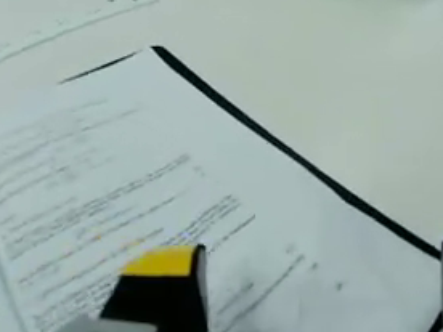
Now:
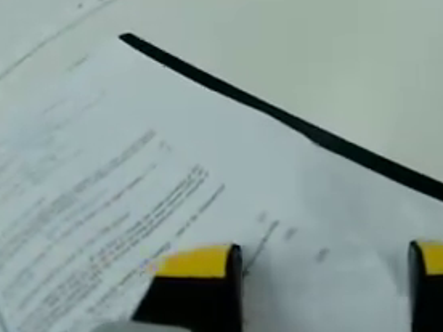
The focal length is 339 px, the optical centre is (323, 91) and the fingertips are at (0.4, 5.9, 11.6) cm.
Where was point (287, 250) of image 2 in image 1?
[309, 280]
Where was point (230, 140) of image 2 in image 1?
[260, 177]
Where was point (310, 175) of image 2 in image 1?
[330, 222]
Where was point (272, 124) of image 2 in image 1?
[298, 170]
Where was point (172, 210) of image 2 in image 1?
[205, 227]
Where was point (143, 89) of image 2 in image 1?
[176, 108]
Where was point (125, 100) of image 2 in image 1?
[158, 115]
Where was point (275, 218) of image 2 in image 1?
[301, 252]
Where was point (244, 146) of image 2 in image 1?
[273, 185]
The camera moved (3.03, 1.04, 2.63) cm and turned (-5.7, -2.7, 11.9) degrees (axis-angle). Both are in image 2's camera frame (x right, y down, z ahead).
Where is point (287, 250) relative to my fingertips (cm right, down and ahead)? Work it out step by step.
Match in image 1: (309, 280)
Lens distortion: too large to triangulate
Estimated depth ≈ 12.2 cm
Right of the camera ≈ -1.4 cm
Down from the camera ≈ 6.2 cm
From the fingertips = (right, down, depth) − fingertips = (-1.4, 6.2, 12.2) − (0.4, 5.9, 11.6) = (-1.8, 0.3, 0.6) cm
Between the fingers? maybe
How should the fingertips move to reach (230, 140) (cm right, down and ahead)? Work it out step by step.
Match in image 1: (260, 177)
Lens distortion: small
Corrected for the turn = (260, 177) rotated by (5.7, 2.7, -11.9) degrees = (293, 151)
Shift in x = 293 − 230 = 63 px
Pixels from centre = 293 − 323 = -30 px
Depth = (focal length × move right − pixels from centre × move ahead) ÷ shift = (339 × 3.03 − (-30) × 2.63) ÷ 63 = (1027.17 − (-78.9)) ÷ 63 = 1106.07 ÷ 63 = 17.6 cm
Right of the camera ≈ -5.0 cm
Down from the camera ≈ 2.6 cm
From the fingertips = (right, down, depth) − fingertips = (-5.0, 2.6, 17.6) − (0.4, 5.9, 11.6) = (-5.4, -3.3, 6.0) cm
Between the fingers? no
